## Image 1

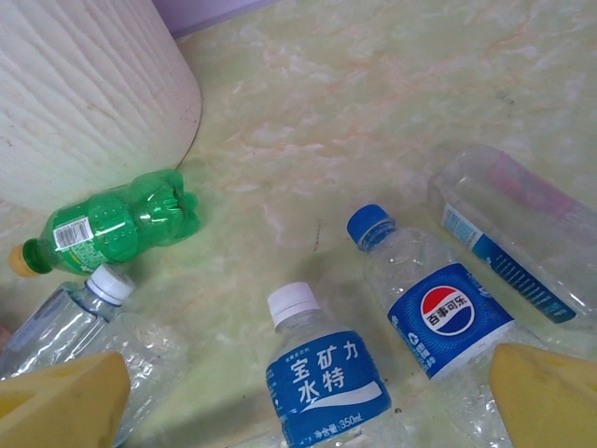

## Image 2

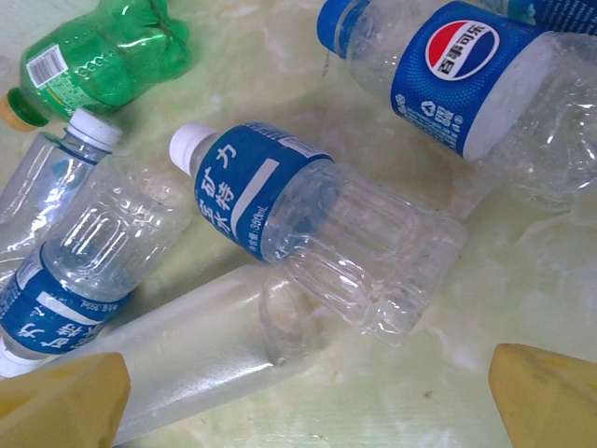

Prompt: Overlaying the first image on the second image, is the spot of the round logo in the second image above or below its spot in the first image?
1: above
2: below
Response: 1

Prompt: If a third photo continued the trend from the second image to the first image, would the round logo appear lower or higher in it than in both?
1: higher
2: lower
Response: 2

